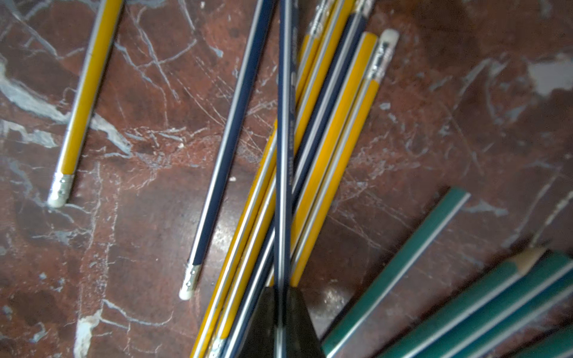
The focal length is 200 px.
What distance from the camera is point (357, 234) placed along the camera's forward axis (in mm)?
97

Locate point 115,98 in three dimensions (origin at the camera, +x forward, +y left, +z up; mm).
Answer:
(103, 84, 39)

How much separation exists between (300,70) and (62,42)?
0.123 metres

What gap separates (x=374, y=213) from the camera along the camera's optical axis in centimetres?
9.5

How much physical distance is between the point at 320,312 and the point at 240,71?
0.117 m

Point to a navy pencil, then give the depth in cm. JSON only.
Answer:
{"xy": [285, 154], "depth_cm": 8.2}

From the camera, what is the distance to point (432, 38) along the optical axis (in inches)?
3.33

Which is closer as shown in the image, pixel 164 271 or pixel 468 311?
pixel 468 311

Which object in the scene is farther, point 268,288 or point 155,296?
point 155,296

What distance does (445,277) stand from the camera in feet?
0.312

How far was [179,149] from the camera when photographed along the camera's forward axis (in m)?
0.102

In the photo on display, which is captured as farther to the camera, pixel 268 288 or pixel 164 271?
pixel 164 271

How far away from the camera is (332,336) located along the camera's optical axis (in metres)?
0.100

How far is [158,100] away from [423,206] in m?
0.136

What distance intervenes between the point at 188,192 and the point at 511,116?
150 millimetres

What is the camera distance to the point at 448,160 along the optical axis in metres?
0.089

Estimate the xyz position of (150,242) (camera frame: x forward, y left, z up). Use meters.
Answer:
(0.110, 0.071, -0.032)

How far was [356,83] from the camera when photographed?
0.084 m
